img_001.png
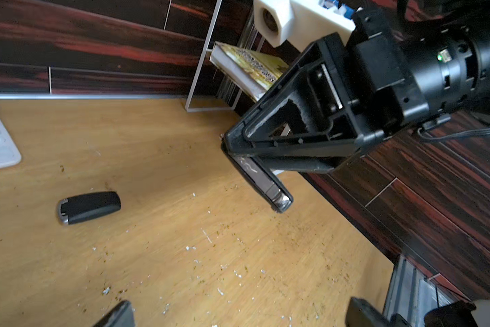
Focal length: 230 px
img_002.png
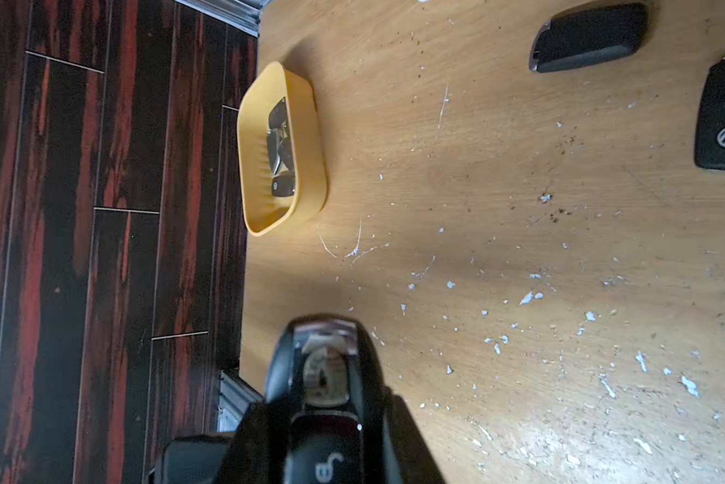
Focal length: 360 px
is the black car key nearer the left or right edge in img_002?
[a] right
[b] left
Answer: a
